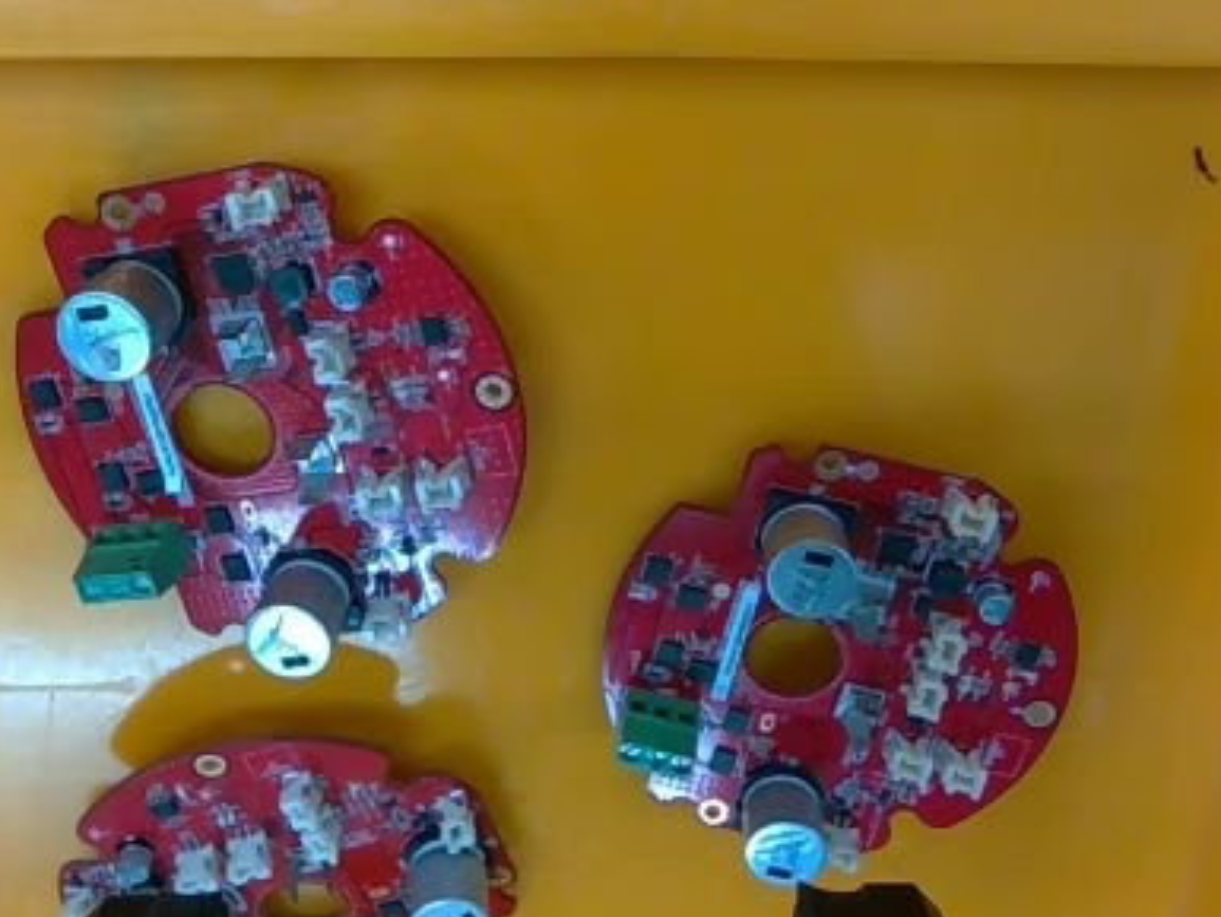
Q1. Horizontal direction for moving the green terminal block @ (115, 566) to the round red circuit board @ (391, 423)? (left/right)
A1. Right.

Q2. Quick one: in the image, is the green terminal block @ (115, 566) down or up from the round red circuit board @ (391, 423)?
A2. Down.

